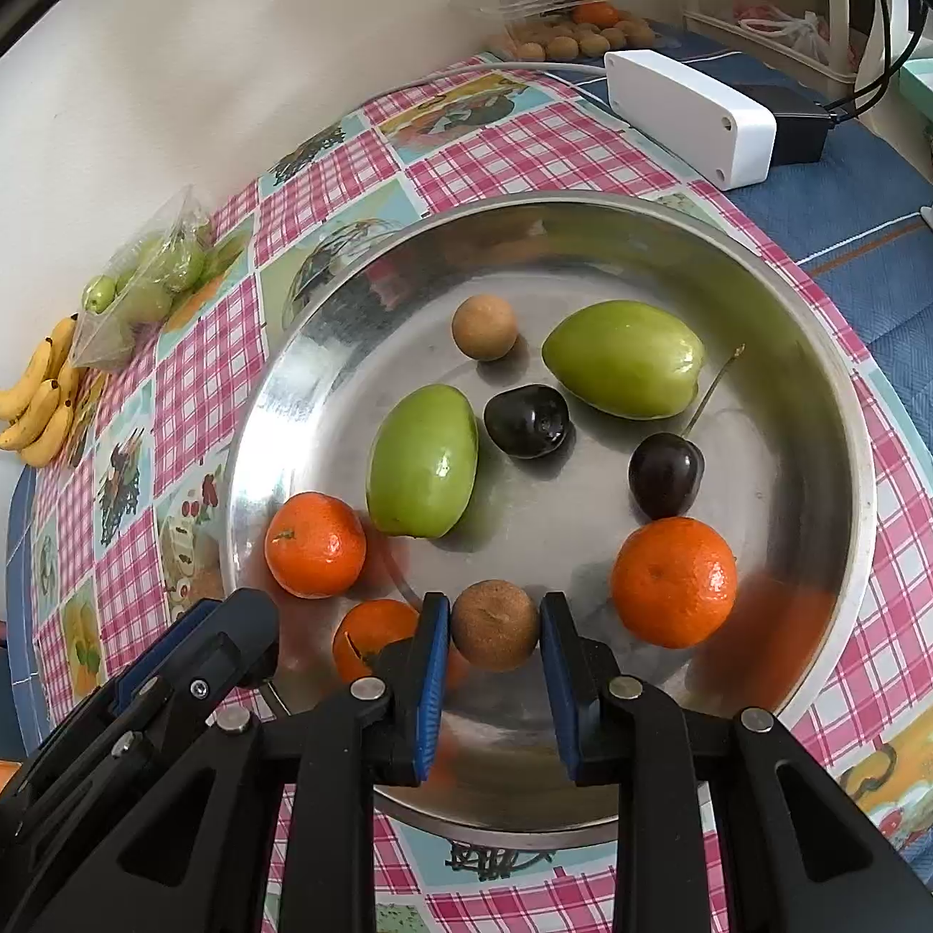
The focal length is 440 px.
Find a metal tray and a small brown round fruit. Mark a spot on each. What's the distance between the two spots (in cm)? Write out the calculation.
Metal tray: at (788, 484), depth ≈ 11.7 cm
Small brown round fruit: at (493, 613), depth ≈ 11.5 cm
Gap in the image plane ≈ 10.1 cm
Depth gap = 11.7 - 11.5 = 0.2 cm
Straight-line distance = √(gap in the image plane² + depth gap²) = √(10.1² + 0.2²) = 10.1 cm
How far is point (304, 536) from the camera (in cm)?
14.5
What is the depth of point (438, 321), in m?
0.18
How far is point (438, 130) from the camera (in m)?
0.23
